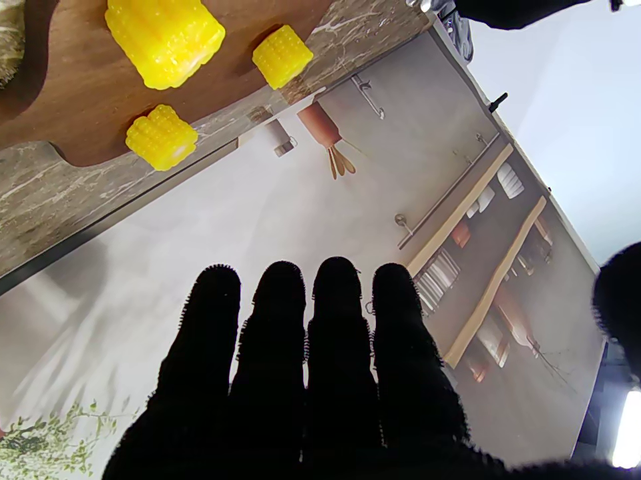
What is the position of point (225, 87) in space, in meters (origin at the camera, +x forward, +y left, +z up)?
(0.344, 0.088, 0.142)

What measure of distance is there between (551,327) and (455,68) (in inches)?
34.10

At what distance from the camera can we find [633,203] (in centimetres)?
219.5

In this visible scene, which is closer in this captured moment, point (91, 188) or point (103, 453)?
point (91, 188)

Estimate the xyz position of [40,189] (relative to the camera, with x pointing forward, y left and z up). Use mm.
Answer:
(314, 231, 42)

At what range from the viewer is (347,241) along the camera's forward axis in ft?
2.609

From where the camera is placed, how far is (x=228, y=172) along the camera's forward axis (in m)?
0.692

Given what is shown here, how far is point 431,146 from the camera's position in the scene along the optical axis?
39.17 inches

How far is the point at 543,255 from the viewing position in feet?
3.755

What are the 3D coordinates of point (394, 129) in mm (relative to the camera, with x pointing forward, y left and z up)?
(937, -193, 288)

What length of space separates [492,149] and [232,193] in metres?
0.868

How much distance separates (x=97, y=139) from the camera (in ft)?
0.896

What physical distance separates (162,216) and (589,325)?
4.440ft

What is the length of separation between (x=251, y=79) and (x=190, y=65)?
19.2 centimetres

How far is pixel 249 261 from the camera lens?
2.232ft

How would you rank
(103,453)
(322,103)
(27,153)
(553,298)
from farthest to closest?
(553,298), (322,103), (103,453), (27,153)

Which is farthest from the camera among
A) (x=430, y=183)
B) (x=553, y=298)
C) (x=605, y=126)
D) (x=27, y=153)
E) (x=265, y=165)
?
(x=605, y=126)

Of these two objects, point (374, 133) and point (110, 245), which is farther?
point (374, 133)

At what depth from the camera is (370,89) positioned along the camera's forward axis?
3.034 feet

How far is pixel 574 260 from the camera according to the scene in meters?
1.231

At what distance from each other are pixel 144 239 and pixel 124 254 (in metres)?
0.036

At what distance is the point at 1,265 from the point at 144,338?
22.4cm

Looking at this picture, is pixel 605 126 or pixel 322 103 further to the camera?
pixel 605 126
